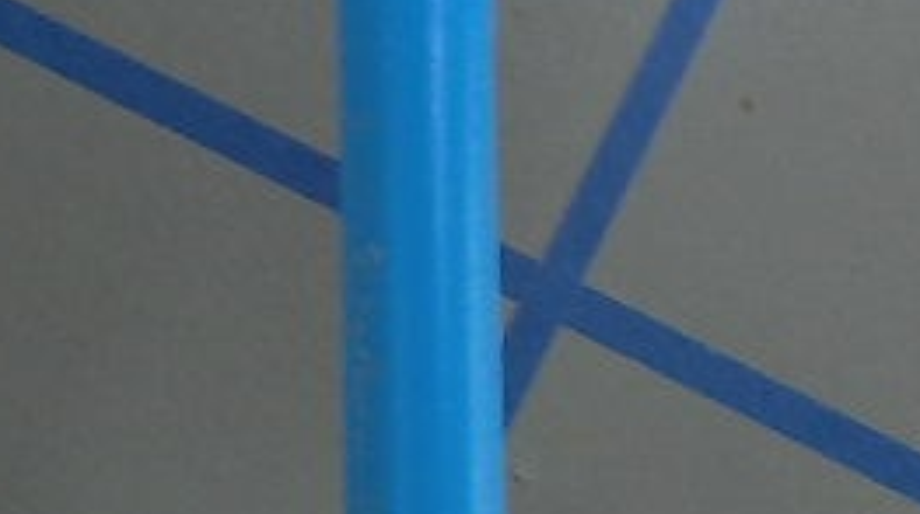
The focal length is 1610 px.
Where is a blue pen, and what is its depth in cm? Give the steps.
Location: (425, 452)
Opposite edges: (349, 437), (503, 434)
Size in pixels = sqrt((503 - 349)**2 + (437 - 434)**2) = 154 px
True size ~ 1.4 cm
Depth = focal length * true size / size in pixels = 1610 * 1.4 / 154 = 14.6 cm
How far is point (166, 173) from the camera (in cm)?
34.3
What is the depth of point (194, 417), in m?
0.341
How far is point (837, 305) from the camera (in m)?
0.361
